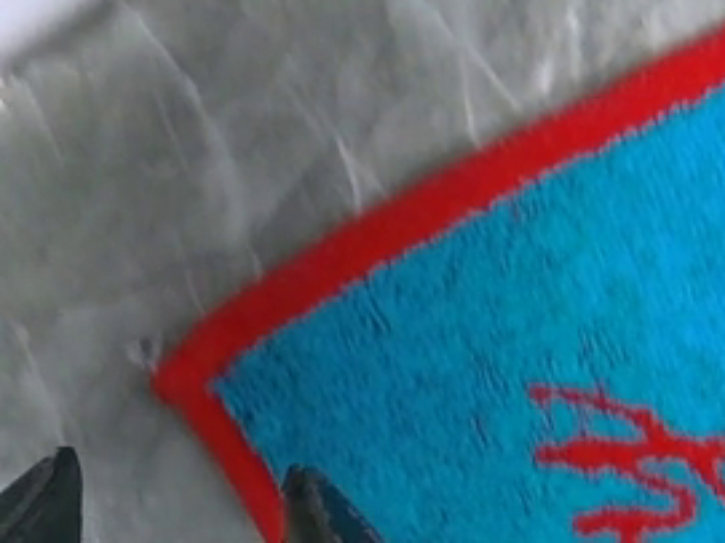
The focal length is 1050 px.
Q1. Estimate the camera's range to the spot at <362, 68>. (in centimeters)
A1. Roughly 16.1 centimeters.

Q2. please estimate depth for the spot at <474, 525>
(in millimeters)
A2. Roughly 181 millimeters.

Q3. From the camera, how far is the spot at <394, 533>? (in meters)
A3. Roughly 0.180 meters.

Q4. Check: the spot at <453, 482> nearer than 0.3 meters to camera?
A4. Yes.

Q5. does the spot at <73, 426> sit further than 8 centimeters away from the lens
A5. Yes.

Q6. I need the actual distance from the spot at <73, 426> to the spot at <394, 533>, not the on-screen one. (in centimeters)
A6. Roughly 5.8 centimeters.

